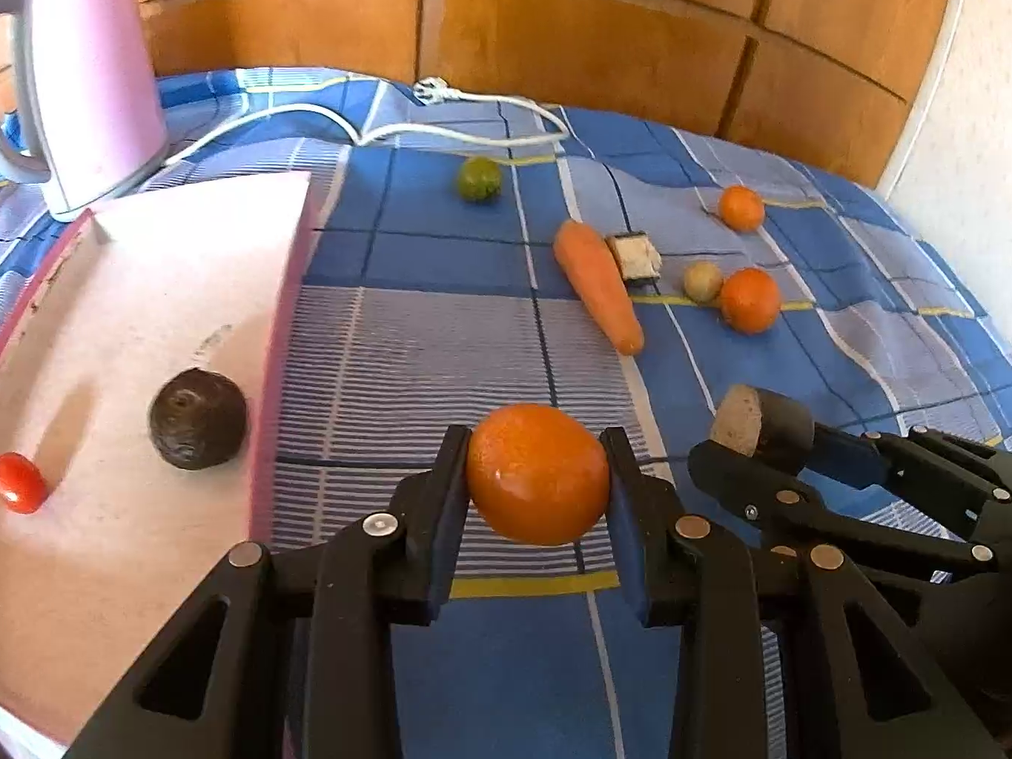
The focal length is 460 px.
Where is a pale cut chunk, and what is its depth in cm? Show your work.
Pixel: (633, 256)
Edges: (625, 233), (649, 284)
Size in pixels = sqrt((649 - 625)^2 + (284 - 233)^2) = 56 px
True size: about 3.3 cm
Depth = focal length * true size / size in pixels = 460 * 3.3 / 56 = 27.1 cm
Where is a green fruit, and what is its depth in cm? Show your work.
Pixel: (477, 179)
Edges: (456, 178), (503, 182)
Size in pixels = sqrt((503 - 456)^2 + (182 - 178)^2) = 47 px
True size: about 3.2 cm
Depth = focal length * true size / size in pixels = 460 * 3.2 / 47 = 31.3 cm
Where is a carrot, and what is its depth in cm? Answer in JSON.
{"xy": [598, 284], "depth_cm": 23.5}
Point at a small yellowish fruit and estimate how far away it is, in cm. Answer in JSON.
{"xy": [701, 280], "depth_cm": 26.1}
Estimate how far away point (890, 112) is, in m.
0.525
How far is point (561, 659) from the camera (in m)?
0.116
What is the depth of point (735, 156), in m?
0.482
